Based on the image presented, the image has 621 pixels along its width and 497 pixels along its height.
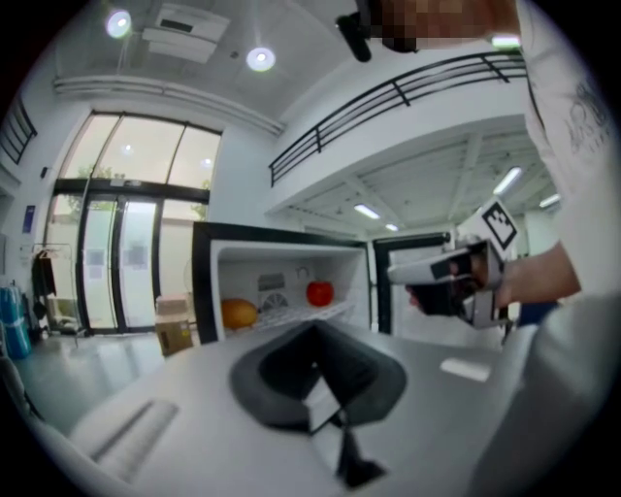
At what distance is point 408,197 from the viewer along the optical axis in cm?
299.1

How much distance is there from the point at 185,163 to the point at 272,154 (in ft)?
6.894

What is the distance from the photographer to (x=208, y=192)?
8.327ft

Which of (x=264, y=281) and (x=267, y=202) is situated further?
(x=267, y=202)

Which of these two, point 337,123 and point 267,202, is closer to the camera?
point 337,123

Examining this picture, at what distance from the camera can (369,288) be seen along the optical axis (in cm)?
39.1

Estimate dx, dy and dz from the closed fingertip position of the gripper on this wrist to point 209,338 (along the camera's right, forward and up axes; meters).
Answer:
(-0.124, 0.021, -0.049)

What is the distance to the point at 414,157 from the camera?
1740 mm

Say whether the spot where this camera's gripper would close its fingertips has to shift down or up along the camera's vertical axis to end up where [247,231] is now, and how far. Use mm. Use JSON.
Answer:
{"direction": "up", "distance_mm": 76}

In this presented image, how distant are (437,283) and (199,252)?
11.50 inches

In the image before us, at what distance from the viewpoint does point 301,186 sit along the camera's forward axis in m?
2.301

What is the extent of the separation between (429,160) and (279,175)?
2952 mm

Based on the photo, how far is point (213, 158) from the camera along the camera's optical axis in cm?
264.6

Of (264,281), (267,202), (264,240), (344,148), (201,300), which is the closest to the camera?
(201,300)

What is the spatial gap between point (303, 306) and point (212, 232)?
34.1cm

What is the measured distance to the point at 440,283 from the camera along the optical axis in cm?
15.2

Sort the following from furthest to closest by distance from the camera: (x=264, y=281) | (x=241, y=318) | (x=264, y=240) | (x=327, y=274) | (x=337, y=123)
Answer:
(x=337, y=123) > (x=327, y=274) > (x=264, y=281) > (x=241, y=318) > (x=264, y=240)

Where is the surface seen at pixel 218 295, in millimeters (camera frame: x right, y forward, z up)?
(-107, 149, -54)

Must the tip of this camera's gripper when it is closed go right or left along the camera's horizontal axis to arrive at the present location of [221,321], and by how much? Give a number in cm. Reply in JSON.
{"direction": "left", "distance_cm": 11.4}

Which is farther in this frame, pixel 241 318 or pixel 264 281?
pixel 264 281

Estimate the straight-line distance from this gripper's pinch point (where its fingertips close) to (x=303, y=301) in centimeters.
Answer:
39.1

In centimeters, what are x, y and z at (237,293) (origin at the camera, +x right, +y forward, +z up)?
(-19.0, 34.4, -11.6)

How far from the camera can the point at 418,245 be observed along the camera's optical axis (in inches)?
13.17

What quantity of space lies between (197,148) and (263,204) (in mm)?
2047

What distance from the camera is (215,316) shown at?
0.141 meters

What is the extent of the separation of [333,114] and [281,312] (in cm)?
301.5

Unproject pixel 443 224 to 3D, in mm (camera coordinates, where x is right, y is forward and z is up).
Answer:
(4859, 4244, 883)
